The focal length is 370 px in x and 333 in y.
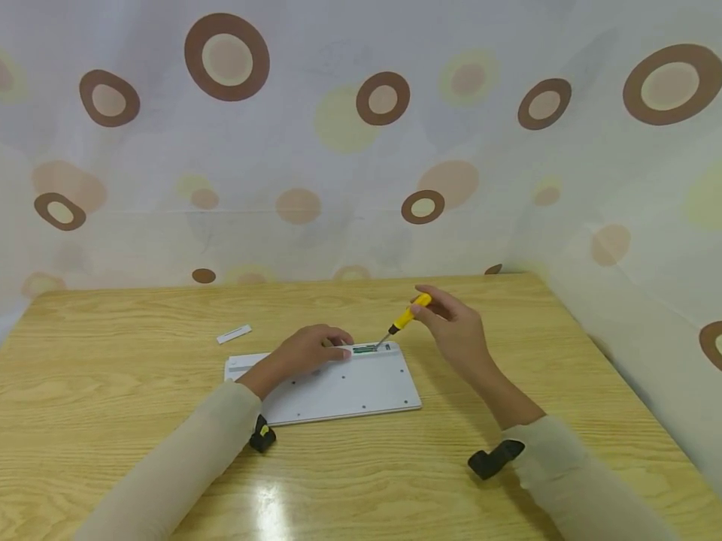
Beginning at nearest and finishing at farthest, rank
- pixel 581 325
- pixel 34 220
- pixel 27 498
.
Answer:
pixel 27 498 → pixel 34 220 → pixel 581 325

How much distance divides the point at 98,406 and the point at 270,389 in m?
0.264

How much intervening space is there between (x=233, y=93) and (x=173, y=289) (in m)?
0.409

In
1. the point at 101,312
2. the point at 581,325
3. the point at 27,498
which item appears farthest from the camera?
the point at 581,325

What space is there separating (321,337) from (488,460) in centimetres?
26.6

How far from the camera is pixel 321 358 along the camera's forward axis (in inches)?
21.98

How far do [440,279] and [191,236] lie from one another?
49.2 centimetres

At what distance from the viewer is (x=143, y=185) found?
0.534 metres

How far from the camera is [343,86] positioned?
0.492 m

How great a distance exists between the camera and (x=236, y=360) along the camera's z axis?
558mm

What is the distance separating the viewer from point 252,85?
0.468m

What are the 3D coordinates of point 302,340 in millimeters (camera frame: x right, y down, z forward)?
(-83, 109, 518)

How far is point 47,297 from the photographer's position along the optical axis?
640mm

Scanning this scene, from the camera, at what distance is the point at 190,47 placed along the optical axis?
1.390 ft

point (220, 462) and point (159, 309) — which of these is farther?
point (159, 309)

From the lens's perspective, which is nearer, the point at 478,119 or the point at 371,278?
the point at 478,119

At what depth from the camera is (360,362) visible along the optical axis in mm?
577

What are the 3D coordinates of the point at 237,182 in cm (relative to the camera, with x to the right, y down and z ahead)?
(-19.2, -15.2, 56.3)

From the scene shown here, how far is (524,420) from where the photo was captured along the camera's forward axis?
17.63 inches

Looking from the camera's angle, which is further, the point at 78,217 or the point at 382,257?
the point at 382,257

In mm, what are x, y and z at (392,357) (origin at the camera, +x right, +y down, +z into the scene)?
(49, 153, 595)

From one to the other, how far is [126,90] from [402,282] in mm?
563

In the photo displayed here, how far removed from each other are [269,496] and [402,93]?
0.595 metres
